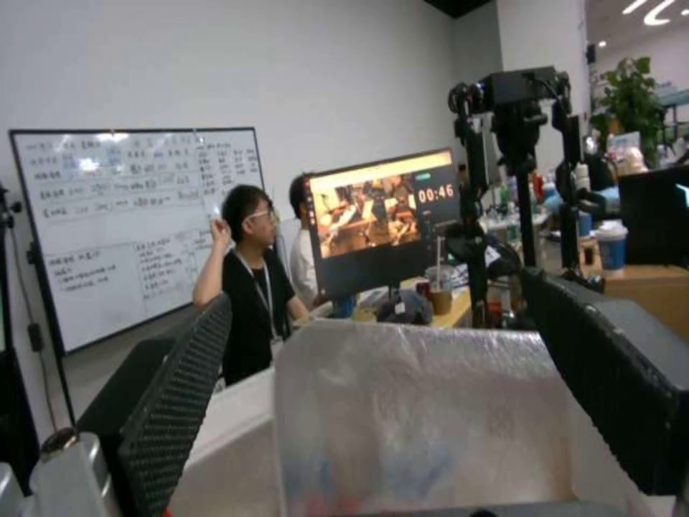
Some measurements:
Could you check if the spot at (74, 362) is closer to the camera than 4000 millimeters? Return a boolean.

true

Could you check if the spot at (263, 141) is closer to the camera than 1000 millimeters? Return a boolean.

false

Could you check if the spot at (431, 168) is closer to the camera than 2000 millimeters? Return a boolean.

true

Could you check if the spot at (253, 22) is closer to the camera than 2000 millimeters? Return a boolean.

false

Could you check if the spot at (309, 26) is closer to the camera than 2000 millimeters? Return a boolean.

false

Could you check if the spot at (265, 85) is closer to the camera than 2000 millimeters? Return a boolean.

false

